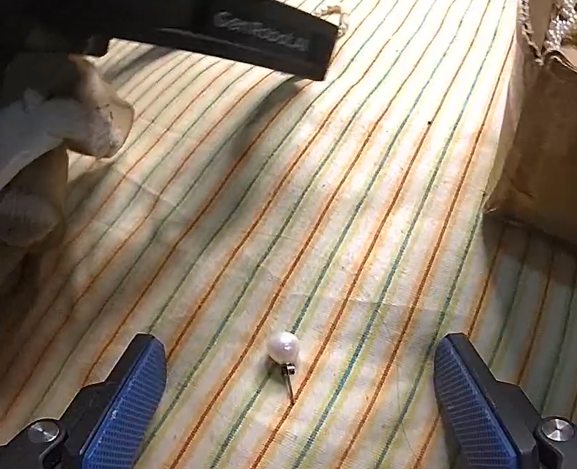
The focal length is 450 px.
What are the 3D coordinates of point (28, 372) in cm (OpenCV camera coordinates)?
(-8.3, 4.4, 12.2)

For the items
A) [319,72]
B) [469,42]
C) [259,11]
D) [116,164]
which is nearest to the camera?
[259,11]

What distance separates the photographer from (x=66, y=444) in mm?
72

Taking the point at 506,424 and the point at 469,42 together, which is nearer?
the point at 506,424

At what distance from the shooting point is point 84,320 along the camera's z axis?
131 millimetres

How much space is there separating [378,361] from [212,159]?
0.303 feet

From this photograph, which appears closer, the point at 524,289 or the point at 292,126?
the point at 524,289

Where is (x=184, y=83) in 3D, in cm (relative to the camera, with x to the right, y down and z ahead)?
(-4.7, -6.7, 19.0)

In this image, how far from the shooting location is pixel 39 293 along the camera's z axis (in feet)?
0.45

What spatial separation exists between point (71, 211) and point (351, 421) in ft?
0.40

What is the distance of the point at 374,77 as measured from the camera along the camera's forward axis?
18.1 centimetres

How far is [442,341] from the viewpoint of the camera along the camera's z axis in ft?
0.36

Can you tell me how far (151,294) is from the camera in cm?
13.4

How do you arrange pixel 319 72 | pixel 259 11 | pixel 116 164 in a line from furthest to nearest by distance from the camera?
1. pixel 116 164
2. pixel 319 72
3. pixel 259 11

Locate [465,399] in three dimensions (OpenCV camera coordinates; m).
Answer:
(0.040, 0.037, 0.092)

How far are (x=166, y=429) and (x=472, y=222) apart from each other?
0.362 ft

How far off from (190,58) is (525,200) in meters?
0.16

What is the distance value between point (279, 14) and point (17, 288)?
12.5 centimetres

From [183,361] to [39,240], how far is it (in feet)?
0.22

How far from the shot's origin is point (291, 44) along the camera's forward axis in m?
0.12

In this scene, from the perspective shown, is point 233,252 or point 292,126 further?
point 292,126

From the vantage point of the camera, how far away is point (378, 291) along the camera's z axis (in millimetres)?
127

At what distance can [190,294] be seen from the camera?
0.437 ft
